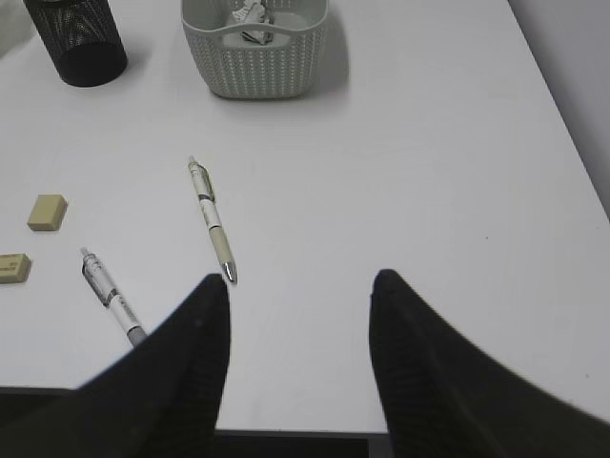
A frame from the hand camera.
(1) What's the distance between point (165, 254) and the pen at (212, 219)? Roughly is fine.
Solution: 5cm
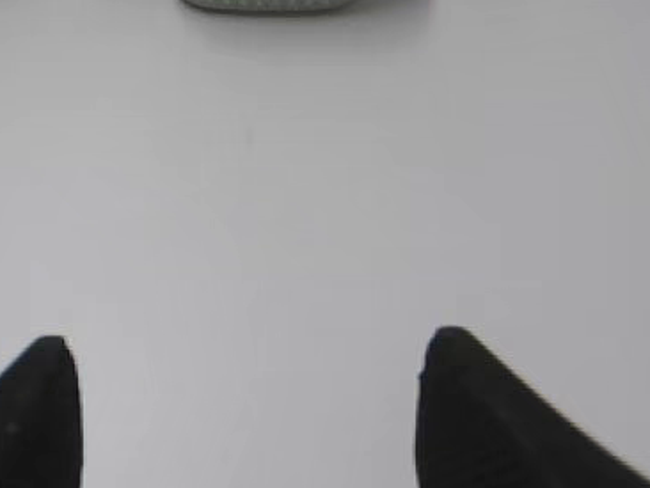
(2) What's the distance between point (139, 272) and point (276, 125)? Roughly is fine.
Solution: 11cm
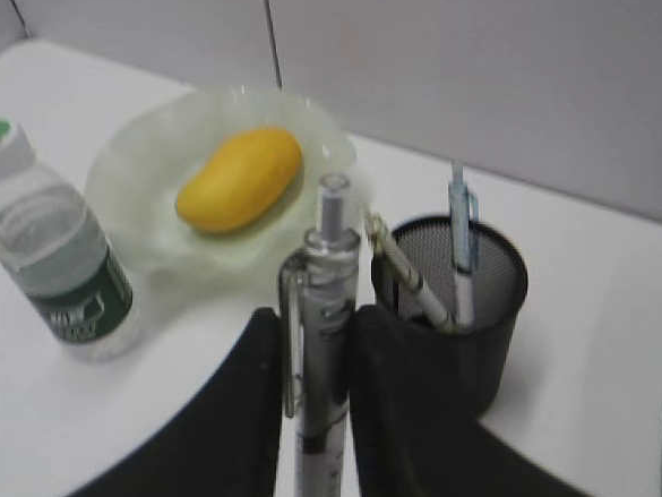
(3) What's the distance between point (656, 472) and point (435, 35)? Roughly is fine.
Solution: 33cm
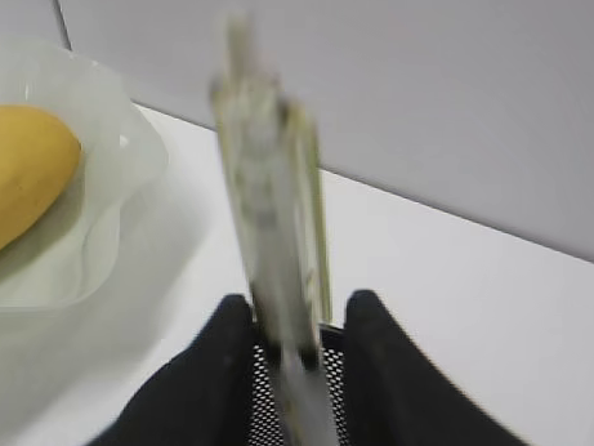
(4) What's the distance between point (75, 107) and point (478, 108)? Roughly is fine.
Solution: 20cm
